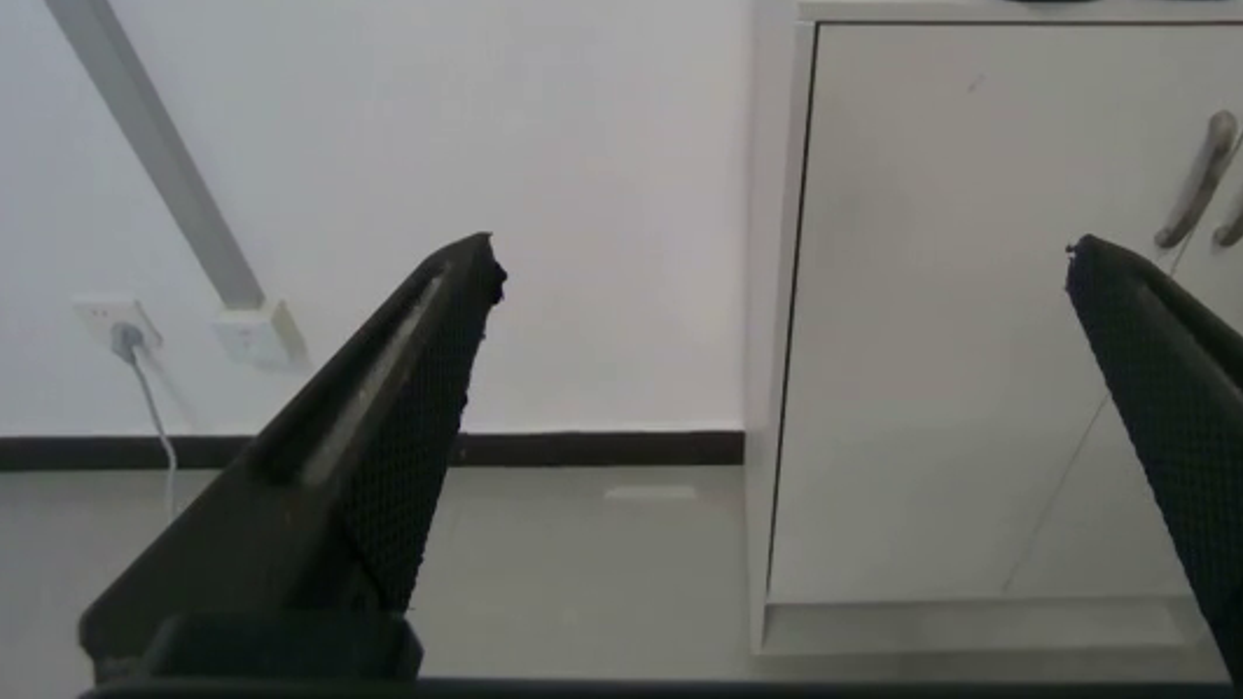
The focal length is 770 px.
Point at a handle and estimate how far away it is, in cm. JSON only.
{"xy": [1209, 169], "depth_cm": 40.0}
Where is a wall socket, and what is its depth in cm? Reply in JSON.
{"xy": [103, 309], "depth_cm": 79.1}
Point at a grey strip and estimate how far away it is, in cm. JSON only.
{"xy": [206, 239], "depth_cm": 72.0}
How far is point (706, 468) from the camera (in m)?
0.972
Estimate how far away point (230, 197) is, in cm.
70.8
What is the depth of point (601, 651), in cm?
82.7
